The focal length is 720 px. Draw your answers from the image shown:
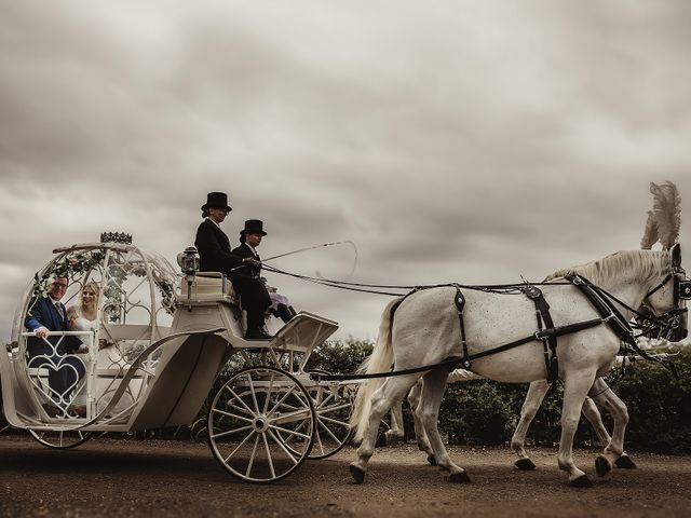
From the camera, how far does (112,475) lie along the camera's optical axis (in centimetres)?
702

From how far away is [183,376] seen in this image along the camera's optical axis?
7.16 m

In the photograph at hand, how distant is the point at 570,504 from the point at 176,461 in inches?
183

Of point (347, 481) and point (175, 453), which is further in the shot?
point (175, 453)

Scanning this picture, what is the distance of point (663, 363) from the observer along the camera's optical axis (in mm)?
8156

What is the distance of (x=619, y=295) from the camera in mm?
7223

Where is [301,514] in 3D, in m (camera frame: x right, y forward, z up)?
(-0.31, 5.07, -1.79)

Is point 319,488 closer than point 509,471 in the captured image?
Yes

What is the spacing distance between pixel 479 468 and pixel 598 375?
1.80 metres

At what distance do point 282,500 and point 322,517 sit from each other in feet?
2.84

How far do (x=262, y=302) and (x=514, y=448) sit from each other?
3317 mm

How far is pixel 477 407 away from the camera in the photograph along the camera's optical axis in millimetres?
10344

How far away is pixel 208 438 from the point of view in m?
6.54

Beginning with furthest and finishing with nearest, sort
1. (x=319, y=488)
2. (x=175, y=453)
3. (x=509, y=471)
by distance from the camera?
(x=175, y=453) → (x=509, y=471) → (x=319, y=488)

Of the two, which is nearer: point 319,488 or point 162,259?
point 319,488

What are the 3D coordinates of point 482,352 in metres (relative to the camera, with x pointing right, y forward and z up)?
(1.27, 6.69, -0.87)

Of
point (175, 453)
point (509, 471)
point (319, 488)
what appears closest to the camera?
point (319, 488)

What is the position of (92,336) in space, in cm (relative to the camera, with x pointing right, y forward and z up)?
(-261, 745, -80)

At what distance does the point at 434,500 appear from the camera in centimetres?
581

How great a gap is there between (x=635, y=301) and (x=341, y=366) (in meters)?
5.10

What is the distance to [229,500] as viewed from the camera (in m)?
5.62

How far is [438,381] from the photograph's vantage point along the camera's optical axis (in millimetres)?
7234

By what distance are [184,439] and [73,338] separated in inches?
145
